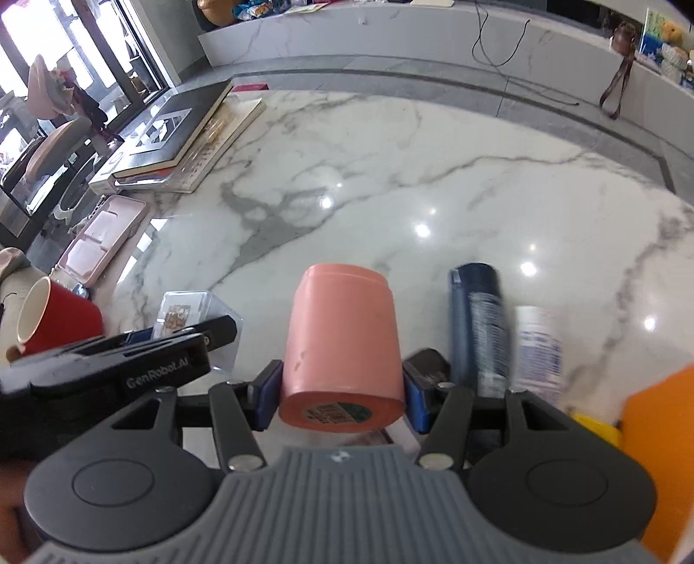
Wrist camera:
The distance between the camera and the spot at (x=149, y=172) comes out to 38 centimetres.
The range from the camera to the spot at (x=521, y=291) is 24 centimetres.
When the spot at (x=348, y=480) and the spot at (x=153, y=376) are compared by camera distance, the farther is the spot at (x=153, y=376).
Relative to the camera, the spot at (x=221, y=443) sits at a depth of 6 centimetres.
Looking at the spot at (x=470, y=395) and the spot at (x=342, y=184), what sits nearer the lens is the spot at (x=470, y=395).
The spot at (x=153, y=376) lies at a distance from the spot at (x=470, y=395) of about 12 centimetres.
